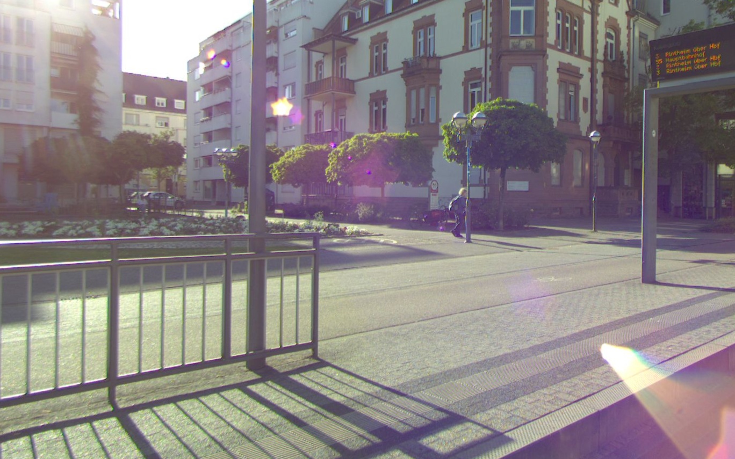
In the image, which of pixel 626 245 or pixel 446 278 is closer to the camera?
pixel 446 278

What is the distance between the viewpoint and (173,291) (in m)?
8.29

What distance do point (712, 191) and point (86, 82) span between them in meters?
49.2

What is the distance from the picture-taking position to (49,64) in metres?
48.4

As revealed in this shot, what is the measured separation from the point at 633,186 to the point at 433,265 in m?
26.2

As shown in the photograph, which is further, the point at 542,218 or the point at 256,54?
the point at 542,218

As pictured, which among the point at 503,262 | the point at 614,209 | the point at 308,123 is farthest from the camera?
the point at 308,123

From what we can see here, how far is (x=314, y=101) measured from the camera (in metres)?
45.3

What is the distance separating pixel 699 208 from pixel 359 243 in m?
31.0

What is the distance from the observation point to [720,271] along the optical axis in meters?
8.41

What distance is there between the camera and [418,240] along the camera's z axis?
52.4 feet

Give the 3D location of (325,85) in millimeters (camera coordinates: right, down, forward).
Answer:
(-3063, -10432, 39750)

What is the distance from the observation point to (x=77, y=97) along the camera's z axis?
4595 cm

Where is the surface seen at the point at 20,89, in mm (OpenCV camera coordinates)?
(-27168, -10615, 43399)

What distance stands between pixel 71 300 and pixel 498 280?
6.12 meters

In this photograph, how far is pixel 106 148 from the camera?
2850 cm

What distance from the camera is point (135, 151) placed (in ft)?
95.3

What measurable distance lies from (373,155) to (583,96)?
14155mm

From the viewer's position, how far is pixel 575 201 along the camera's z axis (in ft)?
102

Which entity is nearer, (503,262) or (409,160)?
(503,262)

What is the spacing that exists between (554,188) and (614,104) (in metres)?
8.82

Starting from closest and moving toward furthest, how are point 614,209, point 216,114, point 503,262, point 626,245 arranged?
point 503,262
point 626,245
point 614,209
point 216,114

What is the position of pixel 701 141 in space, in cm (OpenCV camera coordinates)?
(1911, -482, 2895)
